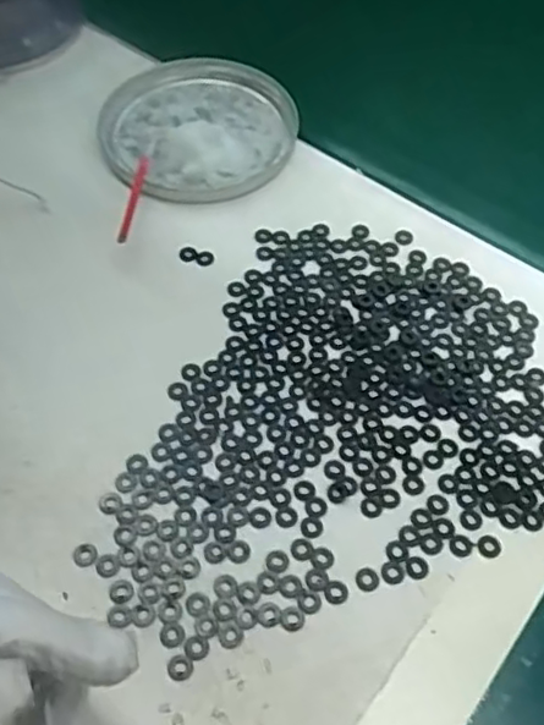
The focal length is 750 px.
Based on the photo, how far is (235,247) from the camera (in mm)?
445

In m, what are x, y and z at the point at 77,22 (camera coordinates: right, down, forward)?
(-0.139, -0.243, 0.535)

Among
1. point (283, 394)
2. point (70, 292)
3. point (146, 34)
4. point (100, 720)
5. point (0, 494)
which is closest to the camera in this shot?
point (100, 720)

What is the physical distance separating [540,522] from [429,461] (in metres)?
0.059

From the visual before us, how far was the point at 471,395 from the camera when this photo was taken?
395 mm

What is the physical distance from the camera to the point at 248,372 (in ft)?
1.311

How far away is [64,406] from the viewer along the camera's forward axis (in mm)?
388

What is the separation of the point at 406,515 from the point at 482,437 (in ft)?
0.198

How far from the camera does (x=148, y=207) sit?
1.517ft

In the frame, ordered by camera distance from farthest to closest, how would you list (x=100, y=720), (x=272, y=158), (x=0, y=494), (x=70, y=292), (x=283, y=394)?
(x=272, y=158)
(x=70, y=292)
(x=283, y=394)
(x=0, y=494)
(x=100, y=720)

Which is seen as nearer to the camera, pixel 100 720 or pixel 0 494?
pixel 100 720

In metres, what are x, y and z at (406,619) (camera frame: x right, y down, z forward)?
(0.059, 0.113, 0.329)

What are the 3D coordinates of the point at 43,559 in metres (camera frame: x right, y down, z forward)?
(-0.104, 0.090, 0.339)

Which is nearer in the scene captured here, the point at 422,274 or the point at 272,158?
the point at 422,274

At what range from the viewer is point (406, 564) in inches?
13.55

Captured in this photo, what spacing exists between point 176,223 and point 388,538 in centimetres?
23.0

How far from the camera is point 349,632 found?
0.326 metres

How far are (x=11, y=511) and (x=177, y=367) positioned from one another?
110 millimetres

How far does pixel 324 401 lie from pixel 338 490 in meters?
0.050

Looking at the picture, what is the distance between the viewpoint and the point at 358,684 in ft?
1.028

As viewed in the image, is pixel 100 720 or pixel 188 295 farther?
pixel 188 295

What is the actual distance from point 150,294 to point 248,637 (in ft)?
0.658

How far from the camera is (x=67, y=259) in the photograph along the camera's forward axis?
1.483 ft
